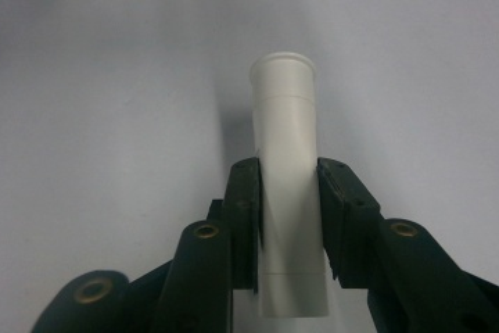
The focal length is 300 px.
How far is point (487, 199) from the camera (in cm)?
14.4
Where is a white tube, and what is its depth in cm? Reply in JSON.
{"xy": [293, 293], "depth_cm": 7.2}
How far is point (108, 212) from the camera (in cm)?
11.3
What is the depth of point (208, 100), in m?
0.140
